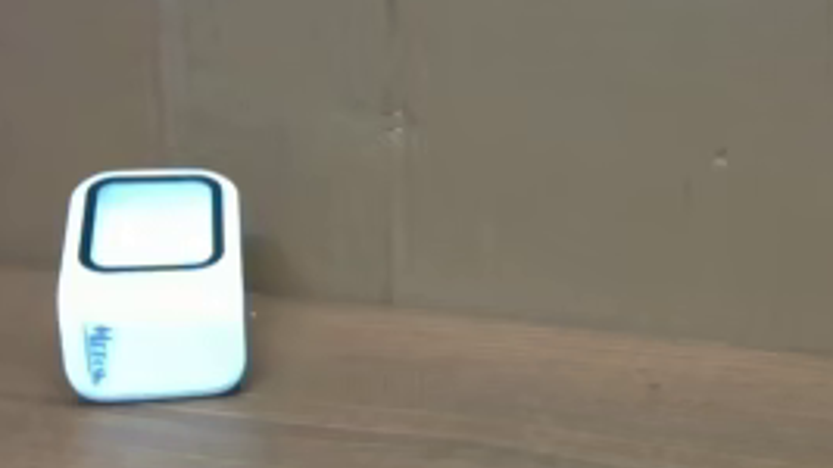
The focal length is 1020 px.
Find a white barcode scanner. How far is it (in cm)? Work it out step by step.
Position in the image: (148, 285)
Opposite edges: (61, 289), (241, 279)
Size in pixels = √((241 − 61)² + (289 − 279)²) = 180 px
Real size ≈ 8.7 cm
Distance = focal length × real size / size in pixels = 1020 × 8.7 / 180 = 49.3 cm
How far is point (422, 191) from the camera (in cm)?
61.9
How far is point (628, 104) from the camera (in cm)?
57.4
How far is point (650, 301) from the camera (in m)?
0.622
